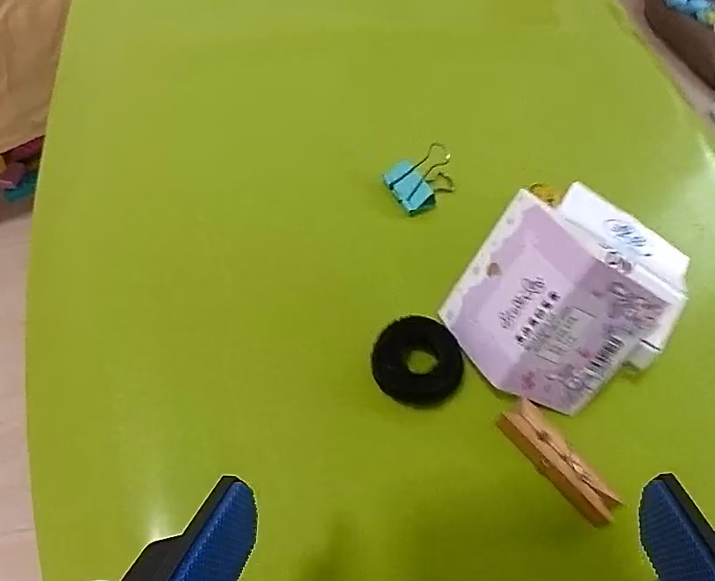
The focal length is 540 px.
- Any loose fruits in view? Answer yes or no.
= no
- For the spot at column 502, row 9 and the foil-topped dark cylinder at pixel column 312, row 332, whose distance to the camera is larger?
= no foil-topped dark cylinder visible
